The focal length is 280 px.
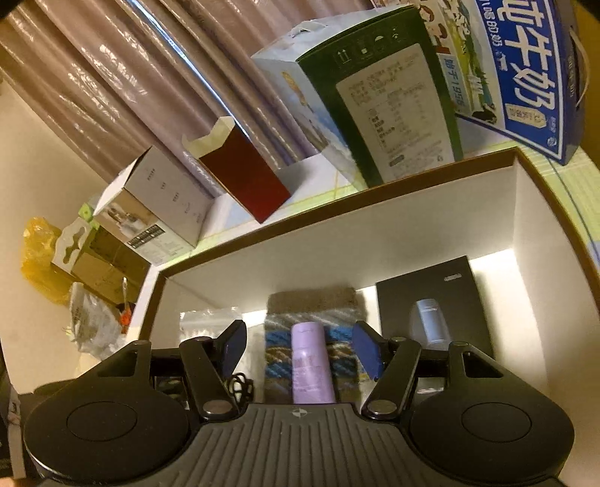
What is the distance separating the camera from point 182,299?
0.29 meters

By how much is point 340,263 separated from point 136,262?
108.5 centimetres

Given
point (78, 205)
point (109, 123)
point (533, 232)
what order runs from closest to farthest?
point (533, 232), point (109, 123), point (78, 205)

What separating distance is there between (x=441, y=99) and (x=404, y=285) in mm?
184

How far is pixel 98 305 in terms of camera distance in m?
0.92

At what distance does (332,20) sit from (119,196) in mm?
399

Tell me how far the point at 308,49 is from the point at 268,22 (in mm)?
986

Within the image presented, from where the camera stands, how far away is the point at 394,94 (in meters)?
0.20

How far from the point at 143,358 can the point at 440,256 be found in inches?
8.89

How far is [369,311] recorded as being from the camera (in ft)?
0.83

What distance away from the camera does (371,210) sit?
0.608 ft

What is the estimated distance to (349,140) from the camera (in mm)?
226

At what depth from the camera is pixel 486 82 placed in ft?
0.75

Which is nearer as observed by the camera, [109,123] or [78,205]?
[109,123]

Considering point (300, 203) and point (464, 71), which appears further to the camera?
point (300, 203)

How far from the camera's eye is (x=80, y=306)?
0.85m

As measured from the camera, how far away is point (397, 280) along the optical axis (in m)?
0.21

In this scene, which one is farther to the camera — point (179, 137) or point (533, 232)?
point (179, 137)

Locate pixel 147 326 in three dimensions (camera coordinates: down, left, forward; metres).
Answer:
(0.066, 0.149, 0.242)

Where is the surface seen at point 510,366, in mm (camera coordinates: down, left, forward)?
(83, -163, 160)

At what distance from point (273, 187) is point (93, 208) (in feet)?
3.71

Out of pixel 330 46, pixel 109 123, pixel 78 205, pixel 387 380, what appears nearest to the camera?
pixel 387 380

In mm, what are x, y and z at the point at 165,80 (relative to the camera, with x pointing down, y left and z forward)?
(-807, 605, 967)
